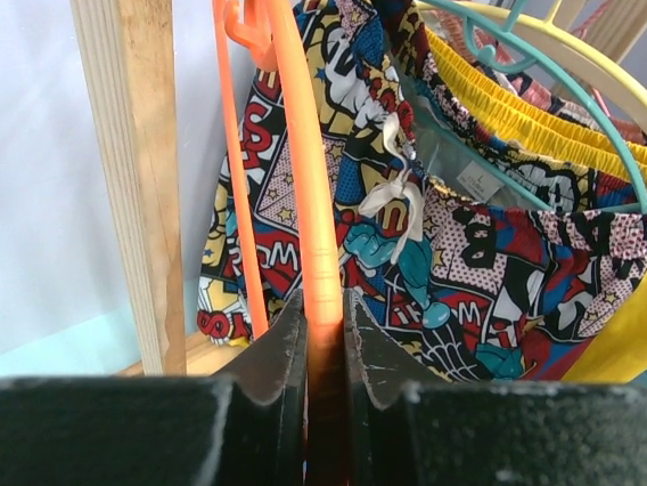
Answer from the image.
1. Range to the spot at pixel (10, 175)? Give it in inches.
Somewhere near 16.4 inches.
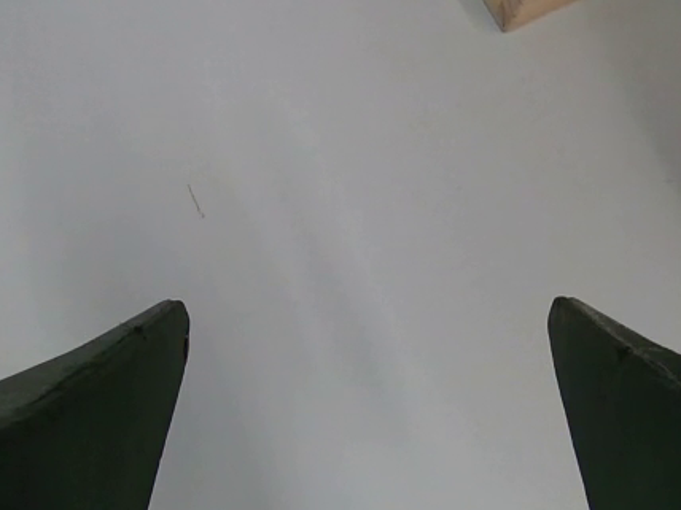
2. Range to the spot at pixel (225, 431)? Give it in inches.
Somewhere near 16.1 inches.
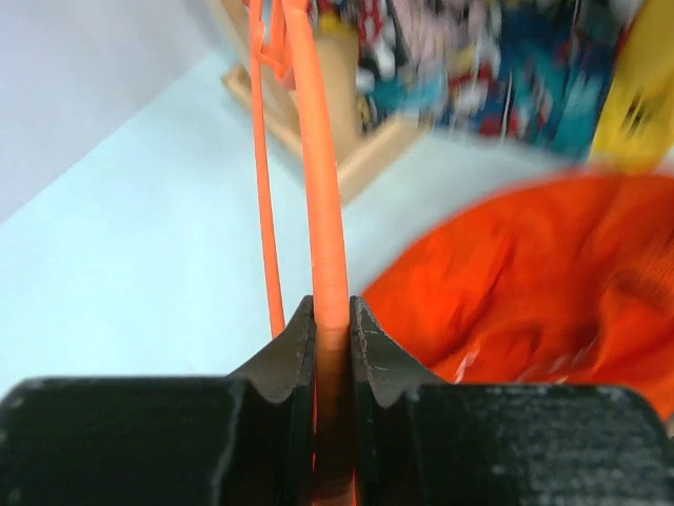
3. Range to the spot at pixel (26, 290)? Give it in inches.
Somewhere near 22.2 inches.
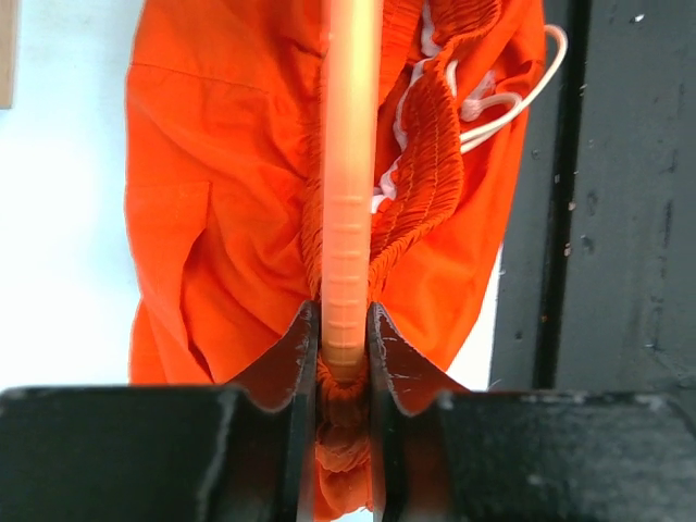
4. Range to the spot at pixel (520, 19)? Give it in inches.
Somewhere near 9.7 inches.
